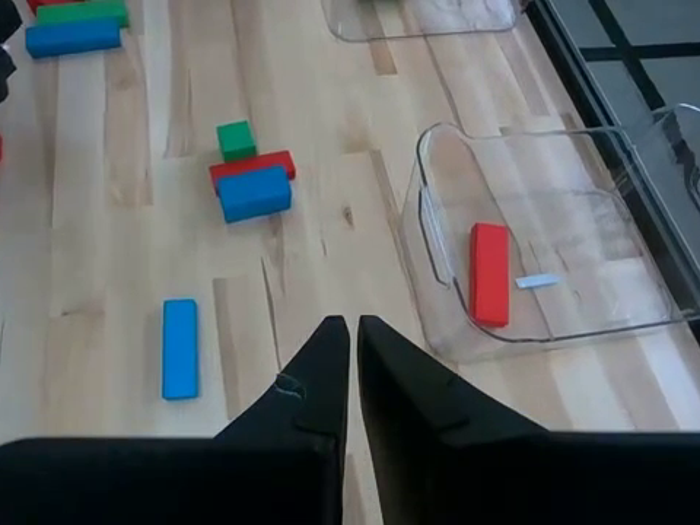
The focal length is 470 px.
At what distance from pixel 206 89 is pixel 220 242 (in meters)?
0.18

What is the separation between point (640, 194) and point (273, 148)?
355 mm

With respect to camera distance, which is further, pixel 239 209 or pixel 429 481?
pixel 239 209

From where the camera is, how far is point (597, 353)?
0.41 m

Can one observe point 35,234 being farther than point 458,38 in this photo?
No

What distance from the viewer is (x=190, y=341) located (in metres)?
0.35

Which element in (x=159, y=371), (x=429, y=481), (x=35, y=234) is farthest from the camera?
(x=35, y=234)

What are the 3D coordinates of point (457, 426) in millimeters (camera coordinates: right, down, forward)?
(14, 21, 62)

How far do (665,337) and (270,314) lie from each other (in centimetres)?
34.1

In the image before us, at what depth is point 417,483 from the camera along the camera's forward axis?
0.226 feet

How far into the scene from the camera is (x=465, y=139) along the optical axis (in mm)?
488

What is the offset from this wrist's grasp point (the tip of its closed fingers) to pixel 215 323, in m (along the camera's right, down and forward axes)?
(-0.112, 0.031, 0.266)

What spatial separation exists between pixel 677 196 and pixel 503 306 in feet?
0.70

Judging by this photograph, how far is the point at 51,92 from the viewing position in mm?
444

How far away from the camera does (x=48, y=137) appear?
423 millimetres

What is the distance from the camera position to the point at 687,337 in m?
0.43

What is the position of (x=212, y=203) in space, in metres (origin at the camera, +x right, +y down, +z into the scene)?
(-0.125, -0.053, 0.419)

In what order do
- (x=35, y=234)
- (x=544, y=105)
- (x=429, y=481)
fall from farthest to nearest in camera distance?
(x=544, y=105) → (x=35, y=234) → (x=429, y=481)

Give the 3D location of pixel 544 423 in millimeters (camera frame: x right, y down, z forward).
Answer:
(151, 126, 381)

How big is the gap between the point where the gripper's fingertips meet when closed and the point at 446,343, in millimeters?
301

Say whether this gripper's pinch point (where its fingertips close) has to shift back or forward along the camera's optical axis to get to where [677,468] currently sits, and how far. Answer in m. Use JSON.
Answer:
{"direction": "back", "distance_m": 0.073}

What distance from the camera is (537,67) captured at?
1.786 feet

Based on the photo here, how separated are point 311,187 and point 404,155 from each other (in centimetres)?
10.1

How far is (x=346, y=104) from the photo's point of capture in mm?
487

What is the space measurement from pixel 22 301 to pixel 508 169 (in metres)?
0.45

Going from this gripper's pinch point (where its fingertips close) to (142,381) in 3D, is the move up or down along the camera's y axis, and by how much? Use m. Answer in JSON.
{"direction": "down", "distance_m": 0.073}
